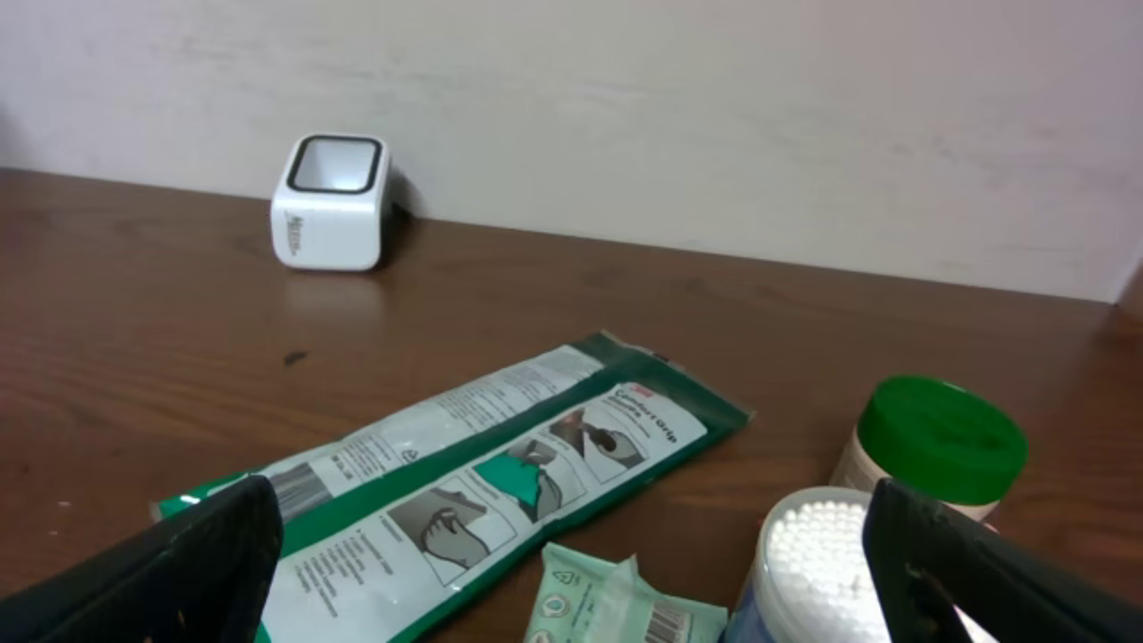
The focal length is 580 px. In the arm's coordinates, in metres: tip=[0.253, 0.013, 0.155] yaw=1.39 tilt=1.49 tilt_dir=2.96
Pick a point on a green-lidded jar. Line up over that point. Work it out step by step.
Green-lidded jar: at (942, 442)
Where the gripper would land: below the image
Error right in the image ≈ 0.172 m
Error up in the image ≈ 0.133 m
Image right, in the arm's axes = (cos(yaw), sin(yaw)) = (cos(1.39), sin(1.39)) = (0.180, 0.984)
Image up, in the arm's axes = (-sin(yaw), cos(yaw)) = (-0.984, 0.180)
Move = error right · image right + error up · image up = 0.172 · (0.180, 0.984) + 0.133 · (-0.984, 0.180) = (-0.100, 0.193) m
New position = tip + move = (0.253, 0.013) + (-0.100, 0.193) = (0.153, 0.206) m
Distance to move = √((-0.100)² + 0.193²) = 0.217 m
Lined up already (within 0.02 m)? 0.217 ≥ 0.02, so no
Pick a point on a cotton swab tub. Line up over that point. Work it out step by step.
Cotton swab tub: at (836, 545)
Where the gripper would land: below the image
Error right in the image ≈ 0.101 m
Error up in the image ≈ 0.075 m
Image right, in the arm's axes = (cos(yaw), sin(yaw)) = (cos(1.39), sin(1.39)) = (0.180, 0.984)
Image up, in the arm's axes = (-sin(yaw), cos(yaw)) = (-0.984, 0.180)
Move = error right · image right + error up · image up = 0.101 · (0.180, 0.984) + 0.075 · (-0.984, 0.180) = (-0.056, 0.113) m
New position = tip + move = (0.253, 0.013) + (-0.056, 0.113) = (0.197, 0.126) m
Distance to move = √((-0.056)² + 0.113²) = 0.126 m
Lined up already (within 0.02 m)? 0.126 ≥ 0.02, so no
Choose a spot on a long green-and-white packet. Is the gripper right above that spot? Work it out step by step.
Long green-and-white packet: at (483, 474)
Where the gripper would land: below the image
Error right in the image ≈ -0.036 m
Error up in the image ≈ 0.151 m
Image right, in the arm's axes = (cos(yaw), sin(yaw)) = (cos(1.39), sin(1.39)) = (0.180, 0.984)
Image up, in the arm's axes = (-sin(yaw), cos(yaw)) = (-0.984, 0.180)
Move = error right · image right + error up · image up = -0.036 · (0.180, 0.984) + 0.151 · (-0.984, 0.180) = (-0.155, -0.008) m
New position = tip + move = (0.253, 0.013) + (-0.155, -0.008) = (0.098, 0.005) m
Distance to move = √((-0.155)² + (-0.008)²) = 0.155 m
Lined up (within 0.02 m)? 0.155 ≥ 0.02, so no
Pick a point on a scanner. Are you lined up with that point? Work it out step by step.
Scanner: at (333, 200)
Where the gripper would land: below the image
Error right in the image ≈ -0.192 m
Error up in the image ≈ 0.393 m
Image right, in the arm's axes = (cos(yaw), sin(yaw)) = (cos(1.39), sin(1.39)) = (0.180, 0.984)
Image up, in the arm's axes = (-sin(yaw), cos(yaw)) = (-0.984, 0.180)
Move = error right · image right + error up · image up = -0.192 · (0.180, 0.984) + 0.393 · (-0.984, 0.180) = (-0.421, -0.118) m
New position = tip + move = (0.253, 0.013) + (-0.421, -0.118) = (-0.168, -0.105) m
Distance to move = √((-0.421)² + (-0.118)²) = 0.437 m
Lined up (within 0.02 m)? 0.437 ≥ 0.02, so no
